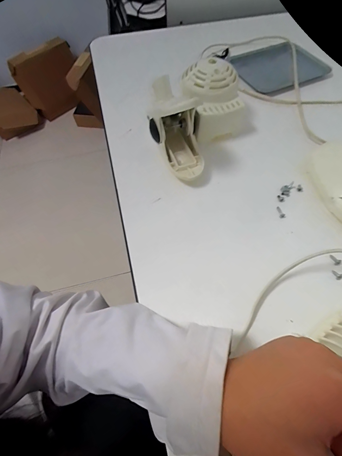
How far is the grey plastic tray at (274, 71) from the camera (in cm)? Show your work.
Endpoints: (228, 58), (331, 70)
Real size ≈ 20.0 cm
Size in the image = √((331 − 228)² + (70 − 58)²) = 104 px
Focal length ≈ 240 px
Depth = focal length × real size / size in the image = 240 × 20.0 / 104 = 46.2 cm
